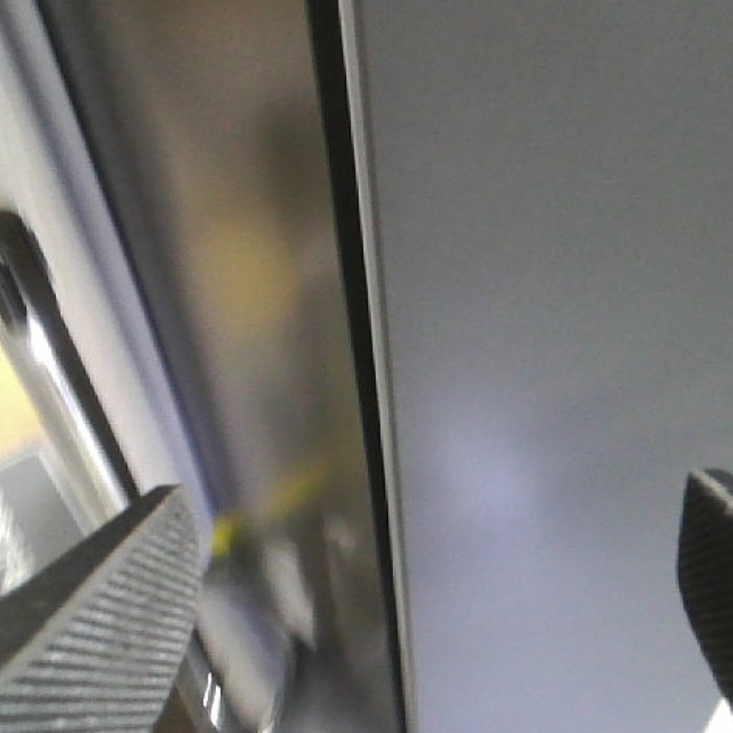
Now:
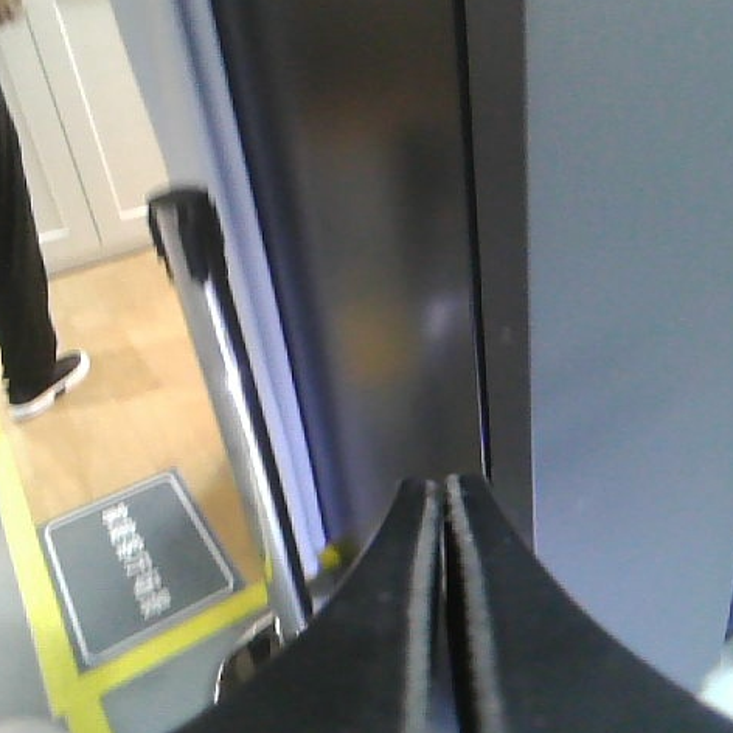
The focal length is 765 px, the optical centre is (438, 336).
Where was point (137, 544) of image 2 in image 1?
[3, 525]
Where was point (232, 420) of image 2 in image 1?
[82, 463]
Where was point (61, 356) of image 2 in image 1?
out of view
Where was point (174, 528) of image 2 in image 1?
[45, 506]
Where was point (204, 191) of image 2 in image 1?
[18, 220]
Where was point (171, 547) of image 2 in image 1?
[42, 528]
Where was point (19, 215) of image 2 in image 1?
out of view
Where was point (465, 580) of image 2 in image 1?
on the gripper
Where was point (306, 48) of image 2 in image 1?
[139, 45]
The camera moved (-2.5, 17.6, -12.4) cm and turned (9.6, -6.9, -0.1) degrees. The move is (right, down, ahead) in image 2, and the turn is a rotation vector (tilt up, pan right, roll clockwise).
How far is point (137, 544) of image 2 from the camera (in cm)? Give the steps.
Same point in image 1: (3, 525)
Lens distortion: small
With the camera's turn undone = (3, 525) rotated by (-9.6, 6.9, 0.1) degrees = (97, 651)
Disparity in y = 651 - 544 = 107 px
Pixels from centre = 651 - 336 = 315 px
Depth = (focal length · move down - pixels from centre · move ahead) / disparity = (765 · 17.6 - 315 · (-12.4)) / 107 = (13464 - (-3906)) / 107 = 17370 / 107 = 162.3 cm
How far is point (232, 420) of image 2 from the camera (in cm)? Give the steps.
Same point in image 1: (82, 463)
Lens distortion: small
With the camera's turn undone = (82, 463) rotated by (-9.6, 6.9, 0.1) degrees = (176, 590)
Disparity in y = 590 - 420 = 170 px
Pixels from centre = 590 - 336 = 254 px
Depth = (focal length · move down - pixels from centre · move ahead) / disparity = (765 · 17.6 - 254 · (-12.4)) / 170 = (13464 - (-3149.6)) / 170 = 16613.6 / 170 = 97.7 cm
